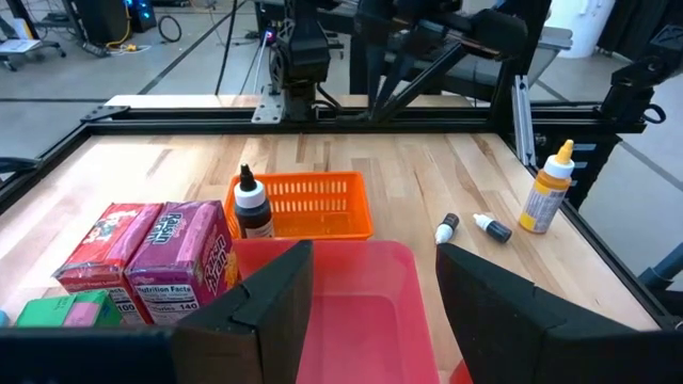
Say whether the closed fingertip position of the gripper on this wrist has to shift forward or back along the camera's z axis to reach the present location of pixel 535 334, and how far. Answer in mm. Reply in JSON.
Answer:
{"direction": "back", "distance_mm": 49}

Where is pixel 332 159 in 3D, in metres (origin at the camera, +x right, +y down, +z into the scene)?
(-0.019, -0.057, 0.549)

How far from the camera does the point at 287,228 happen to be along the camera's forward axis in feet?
1.376

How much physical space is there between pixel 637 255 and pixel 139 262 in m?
1.906

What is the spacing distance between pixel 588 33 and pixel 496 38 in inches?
169.17

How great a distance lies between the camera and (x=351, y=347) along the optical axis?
303mm

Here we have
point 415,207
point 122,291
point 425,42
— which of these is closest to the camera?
point 122,291

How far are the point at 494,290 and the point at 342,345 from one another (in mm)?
258

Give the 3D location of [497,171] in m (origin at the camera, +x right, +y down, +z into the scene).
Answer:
(0.237, -0.037, 0.531)

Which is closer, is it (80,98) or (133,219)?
(133,219)

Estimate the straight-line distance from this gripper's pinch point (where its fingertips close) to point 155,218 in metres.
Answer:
0.202

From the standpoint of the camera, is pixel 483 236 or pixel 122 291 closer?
pixel 122 291

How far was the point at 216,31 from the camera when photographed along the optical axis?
13.504 ft

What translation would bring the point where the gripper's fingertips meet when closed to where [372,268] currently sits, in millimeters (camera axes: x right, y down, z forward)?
(17, 50, 218)

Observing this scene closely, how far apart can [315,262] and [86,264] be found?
0.576ft

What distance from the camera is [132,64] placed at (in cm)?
326.6

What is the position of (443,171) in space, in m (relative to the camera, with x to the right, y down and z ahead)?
(0.151, -0.037, 0.529)

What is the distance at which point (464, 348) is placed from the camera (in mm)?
88

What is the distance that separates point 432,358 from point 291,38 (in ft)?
1.498

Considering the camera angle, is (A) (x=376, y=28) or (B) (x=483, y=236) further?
(B) (x=483, y=236)

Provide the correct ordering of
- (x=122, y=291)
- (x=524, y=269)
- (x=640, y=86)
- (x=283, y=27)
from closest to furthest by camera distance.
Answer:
1. (x=122, y=291)
2. (x=524, y=269)
3. (x=283, y=27)
4. (x=640, y=86)

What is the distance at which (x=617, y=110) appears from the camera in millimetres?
629

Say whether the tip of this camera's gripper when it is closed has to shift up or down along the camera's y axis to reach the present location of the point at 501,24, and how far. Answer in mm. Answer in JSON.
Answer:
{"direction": "up", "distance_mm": 148}

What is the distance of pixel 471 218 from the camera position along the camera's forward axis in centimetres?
44.4

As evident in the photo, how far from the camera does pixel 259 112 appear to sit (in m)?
0.615

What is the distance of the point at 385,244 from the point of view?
31.1cm

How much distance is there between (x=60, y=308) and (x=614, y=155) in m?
2.731
